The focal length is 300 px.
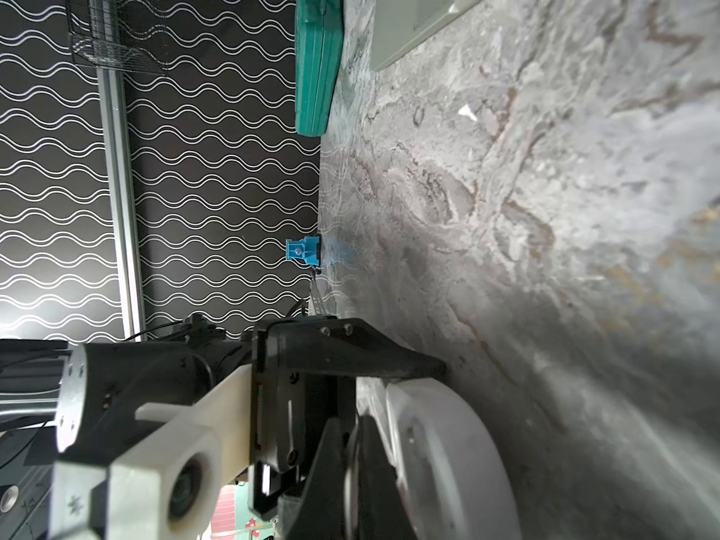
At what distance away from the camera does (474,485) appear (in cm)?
8.5

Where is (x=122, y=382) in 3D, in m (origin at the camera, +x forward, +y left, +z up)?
(0.178, 0.142, -0.063)

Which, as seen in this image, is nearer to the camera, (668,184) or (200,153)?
(668,184)

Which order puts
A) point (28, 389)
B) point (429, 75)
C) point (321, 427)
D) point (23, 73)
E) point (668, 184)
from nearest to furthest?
point (668, 184) → point (429, 75) → point (321, 427) → point (28, 389) → point (23, 73)

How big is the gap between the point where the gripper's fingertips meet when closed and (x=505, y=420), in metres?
0.055

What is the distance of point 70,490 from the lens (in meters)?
0.097

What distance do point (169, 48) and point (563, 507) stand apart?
799 mm

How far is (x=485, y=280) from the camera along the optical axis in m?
0.119

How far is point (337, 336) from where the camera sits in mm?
178

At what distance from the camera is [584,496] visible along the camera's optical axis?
0.082 m

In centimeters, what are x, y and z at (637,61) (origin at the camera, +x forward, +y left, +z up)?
(6.9, -6.3, 4.4)

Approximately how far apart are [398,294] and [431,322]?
0.153ft

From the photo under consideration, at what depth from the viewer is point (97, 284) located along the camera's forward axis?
632 mm

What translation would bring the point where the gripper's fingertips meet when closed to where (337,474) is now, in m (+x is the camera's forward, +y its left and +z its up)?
(-0.023, 0.004, 0.004)

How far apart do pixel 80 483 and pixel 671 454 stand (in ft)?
0.524

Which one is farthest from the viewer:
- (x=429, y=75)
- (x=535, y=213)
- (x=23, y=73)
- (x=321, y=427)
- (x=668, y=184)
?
(x=23, y=73)

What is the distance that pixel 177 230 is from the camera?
2.134 feet

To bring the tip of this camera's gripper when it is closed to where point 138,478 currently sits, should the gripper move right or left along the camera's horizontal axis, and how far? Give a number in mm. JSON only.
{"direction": "left", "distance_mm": 68}

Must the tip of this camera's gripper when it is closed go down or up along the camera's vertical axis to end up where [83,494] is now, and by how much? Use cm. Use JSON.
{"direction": "down", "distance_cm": 1.8}

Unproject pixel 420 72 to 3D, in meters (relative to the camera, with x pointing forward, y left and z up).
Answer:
(0.169, -0.034, 0.103)

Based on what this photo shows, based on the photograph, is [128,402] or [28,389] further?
[28,389]

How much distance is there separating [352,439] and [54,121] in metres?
0.801

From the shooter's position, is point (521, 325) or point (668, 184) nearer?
point (668, 184)

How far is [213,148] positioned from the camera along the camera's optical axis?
632 mm

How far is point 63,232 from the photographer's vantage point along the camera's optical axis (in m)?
0.596

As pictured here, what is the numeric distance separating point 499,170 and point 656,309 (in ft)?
0.205

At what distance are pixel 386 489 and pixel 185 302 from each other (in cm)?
74.4
